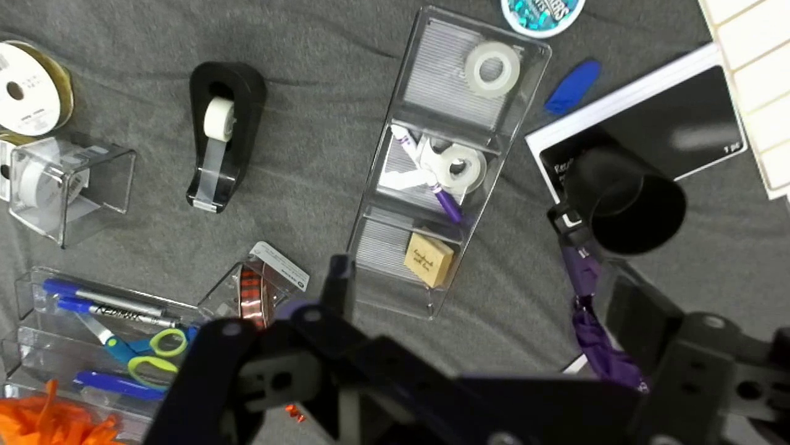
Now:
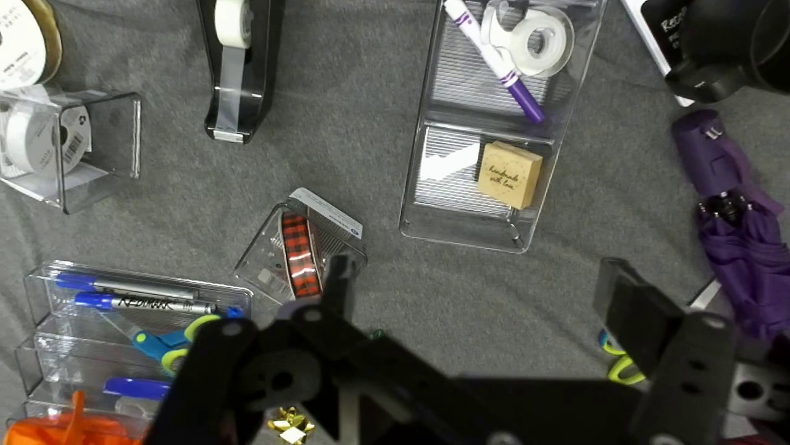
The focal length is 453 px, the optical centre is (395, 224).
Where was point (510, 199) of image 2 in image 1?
[426, 279]
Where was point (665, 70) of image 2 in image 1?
[555, 199]
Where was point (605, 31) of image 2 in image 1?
[514, 162]
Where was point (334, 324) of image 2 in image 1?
on the gripper
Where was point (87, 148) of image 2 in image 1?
[85, 185]
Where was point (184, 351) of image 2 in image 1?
[147, 358]
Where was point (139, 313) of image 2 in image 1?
[112, 320]
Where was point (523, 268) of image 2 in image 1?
[437, 323]
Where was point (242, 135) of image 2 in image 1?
[216, 206]
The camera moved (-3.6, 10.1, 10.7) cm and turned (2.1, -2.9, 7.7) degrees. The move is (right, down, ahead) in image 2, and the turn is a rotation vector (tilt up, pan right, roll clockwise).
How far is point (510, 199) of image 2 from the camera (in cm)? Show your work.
Same point in image 1: (426, 279)
Lens distortion: small
With the camera's turn undone = (426, 279) rotated by (-2.1, 2.9, -7.7) degrees = (458, 290)
Disparity in y = 290 - 199 = 91 px
Pixels from centre = 290 - 224 = 66 px
Depth = (focal length · move down - pixels from centre · move ahead) / disparity = (453 · 10.1 - 66 · 10.7) / 91 = (4575.3 - 706.2) / 91 = 3869.1 / 91 = 42.5 cm
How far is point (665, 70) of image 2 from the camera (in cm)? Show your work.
Same point in image 1: (555, 199)
Lens distortion: small
With the camera's turn undone = (555, 199) rotated by (-2.1, 2.9, -7.7) degrees = (577, 192)
Disparity in y = 192 - 70 = 122 px
Pixels from centre = 192 - 224 = -32 px
Depth = (focal length · move down - pixels from centre · move ahead) / disparity = (453 · 10.1 - (-32) · 10.7) / 122 = (4575.3 - (-342.4)) / 122 = 4917.7 / 122 = 40.3 cm
